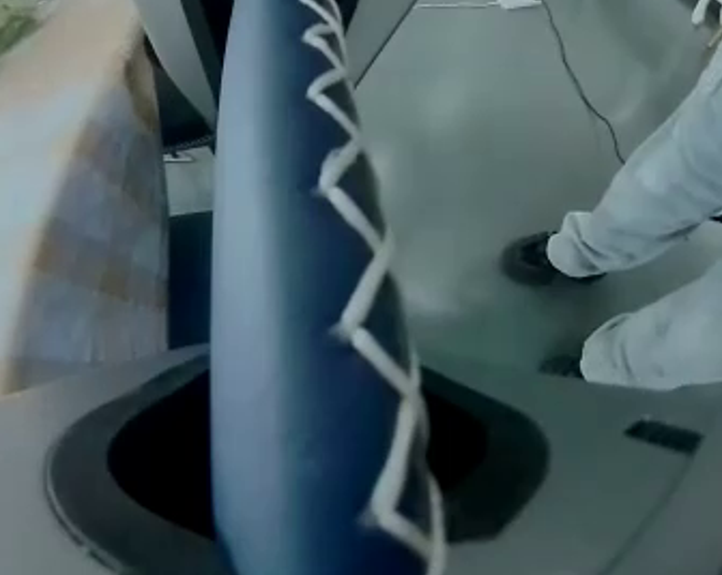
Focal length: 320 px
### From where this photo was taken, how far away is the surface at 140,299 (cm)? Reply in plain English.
The surface at 140,299 is at a depth of 20.6 cm.

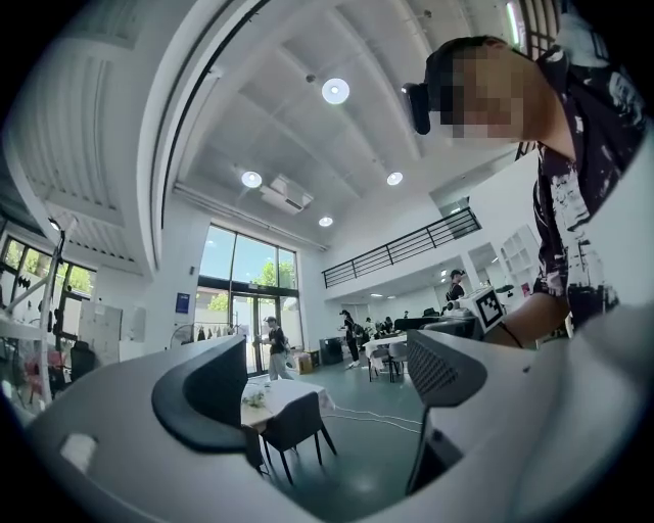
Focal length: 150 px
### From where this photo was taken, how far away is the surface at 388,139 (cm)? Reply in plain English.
The surface at 388,139 is at a depth of 430.9 cm.

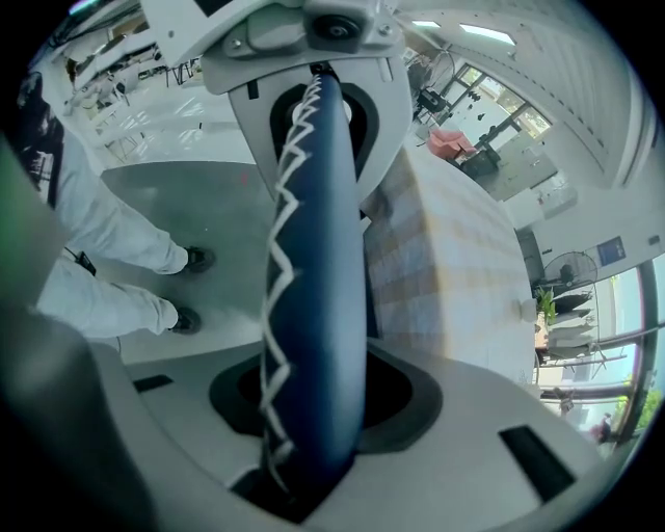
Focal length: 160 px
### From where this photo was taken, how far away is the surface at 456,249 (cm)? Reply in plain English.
The surface at 456,249 is at a depth of 17.2 cm.

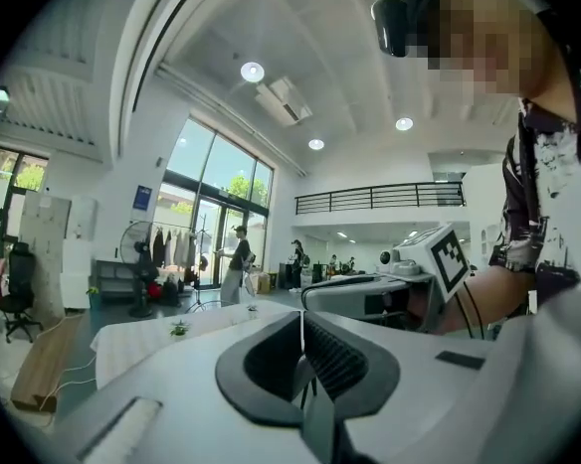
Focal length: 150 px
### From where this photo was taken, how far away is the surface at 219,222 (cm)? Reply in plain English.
The surface at 219,222 is at a depth of 402.2 cm.

